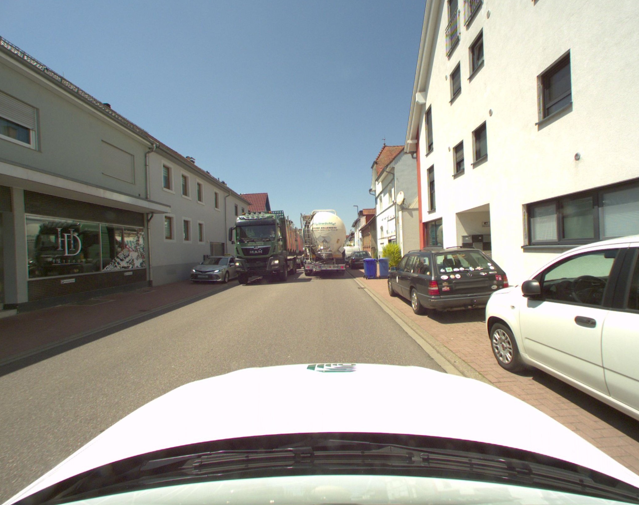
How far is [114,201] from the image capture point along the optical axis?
35.5 ft

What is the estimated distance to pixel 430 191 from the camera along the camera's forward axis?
49.7ft

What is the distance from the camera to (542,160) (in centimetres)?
682

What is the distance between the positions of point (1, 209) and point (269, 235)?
9.96m

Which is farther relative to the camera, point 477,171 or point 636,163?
point 477,171

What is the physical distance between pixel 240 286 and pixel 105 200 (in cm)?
633

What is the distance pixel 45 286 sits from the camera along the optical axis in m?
9.11

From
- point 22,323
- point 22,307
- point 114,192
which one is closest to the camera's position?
point 22,323

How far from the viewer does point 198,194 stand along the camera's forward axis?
2094cm

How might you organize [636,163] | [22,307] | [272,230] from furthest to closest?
1. [272,230]
2. [22,307]
3. [636,163]

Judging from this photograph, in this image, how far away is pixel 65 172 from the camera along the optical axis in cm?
994

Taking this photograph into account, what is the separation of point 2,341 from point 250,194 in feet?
124

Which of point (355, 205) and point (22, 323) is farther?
point (355, 205)

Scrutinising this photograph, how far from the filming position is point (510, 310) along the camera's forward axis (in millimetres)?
3350

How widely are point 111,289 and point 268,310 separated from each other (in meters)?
7.82

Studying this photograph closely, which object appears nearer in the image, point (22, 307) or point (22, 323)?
point (22, 323)

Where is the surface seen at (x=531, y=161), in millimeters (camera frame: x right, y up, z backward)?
(5225, 2214, -7227)

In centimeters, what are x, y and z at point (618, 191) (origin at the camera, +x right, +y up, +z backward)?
(536, 107, -522)

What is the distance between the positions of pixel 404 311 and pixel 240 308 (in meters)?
4.40

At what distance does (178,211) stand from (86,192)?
26.0 feet

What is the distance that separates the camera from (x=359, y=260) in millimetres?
23986

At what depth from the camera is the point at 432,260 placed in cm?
620

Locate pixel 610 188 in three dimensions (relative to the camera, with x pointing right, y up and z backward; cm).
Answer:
(535, 116, -537)
